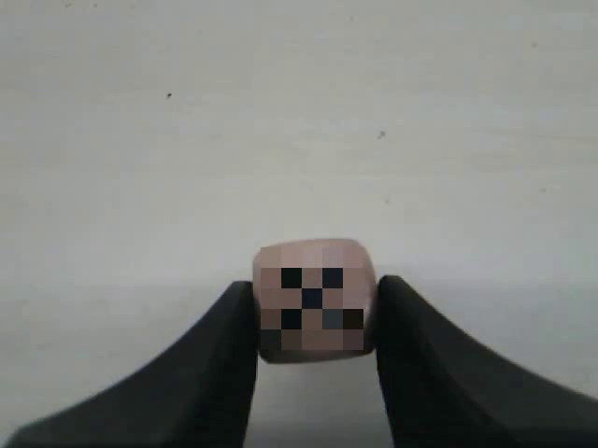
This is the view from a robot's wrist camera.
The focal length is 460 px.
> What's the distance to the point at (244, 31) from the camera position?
Approx. 21.3 centimetres
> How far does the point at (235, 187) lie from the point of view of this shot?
Approx. 19.5 centimetres
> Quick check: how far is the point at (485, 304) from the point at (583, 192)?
Approx. 6.0 centimetres
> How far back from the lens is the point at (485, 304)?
Approx. 17.5 centimetres
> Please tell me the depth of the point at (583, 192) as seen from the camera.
Approx. 18.2 centimetres
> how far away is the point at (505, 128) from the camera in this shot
Approx. 19.1 centimetres
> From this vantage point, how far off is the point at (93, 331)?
Approx. 18.5 centimetres
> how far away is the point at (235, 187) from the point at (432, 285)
Approx. 8.9 centimetres
